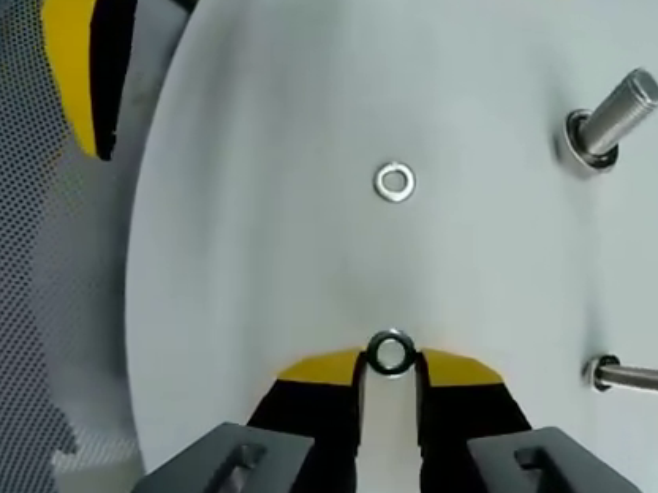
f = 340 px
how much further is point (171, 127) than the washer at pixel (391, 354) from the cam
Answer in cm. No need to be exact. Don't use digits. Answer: Four centimetres.
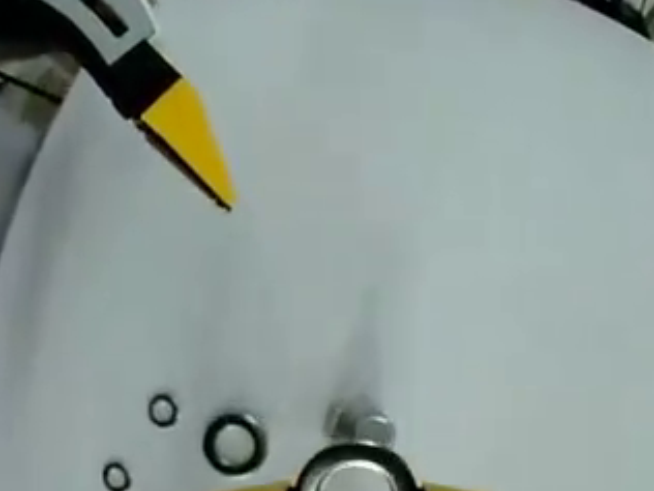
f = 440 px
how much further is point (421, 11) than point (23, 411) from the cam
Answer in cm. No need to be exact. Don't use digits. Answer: Twelve centimetres.
